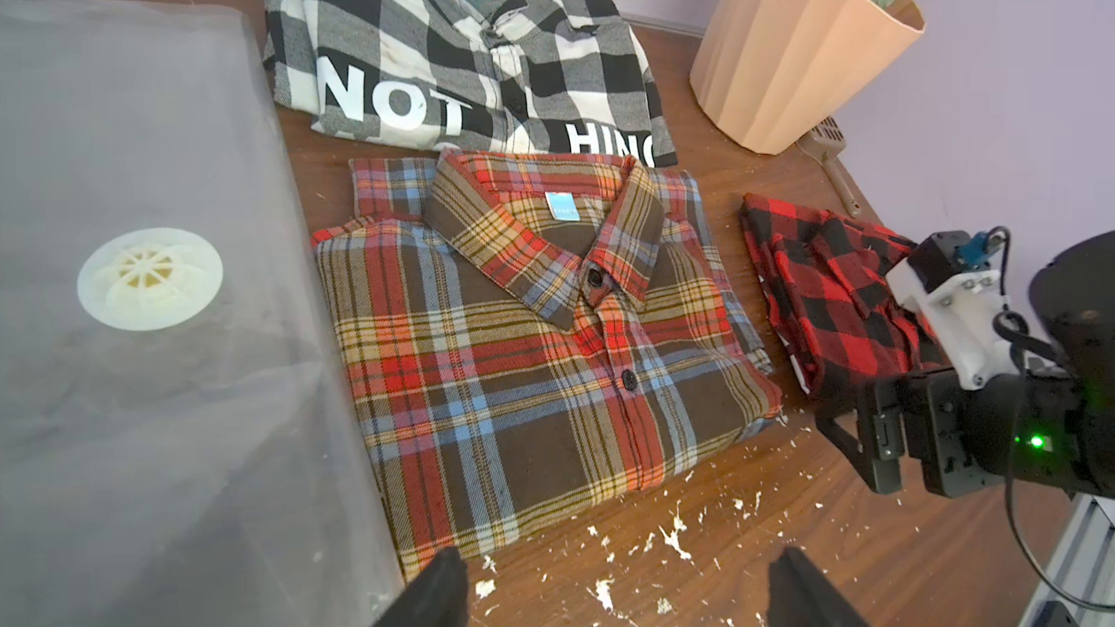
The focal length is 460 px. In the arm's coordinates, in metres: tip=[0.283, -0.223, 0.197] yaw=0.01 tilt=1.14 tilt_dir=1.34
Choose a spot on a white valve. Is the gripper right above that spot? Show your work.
White valve: pixel (148, 278)
Spot straight below the gripper: (450, 596)
Offset right in the image ≈ -0.173 m
Offset up in the image ≈ 0.123 m
Image right, in the arm's axes = (cos(yaw), sin(yaw)) = (cos(0.01), sin(0.01)) = (1.000, 0.010)
Image up, in the arm's axes = (-sin(yaw), cos(yaw)) = (-0.010, 1.000)
Move = offset right × image right + offset up × image up = -0.173 × (1.000, 0.010) + 0.123 × (-0.010, 1.000) = (-0.174, 0.121) m
Goal = tip + move = (0.283, -0.223) + (-0.174, 0.121) = (0.109, -0.102) m
Length of the move = √((-0.174)² + 0.121²) = 0.212 m
Lined up (within 0.02 m)? 0.212 ≥ 0.02, so no
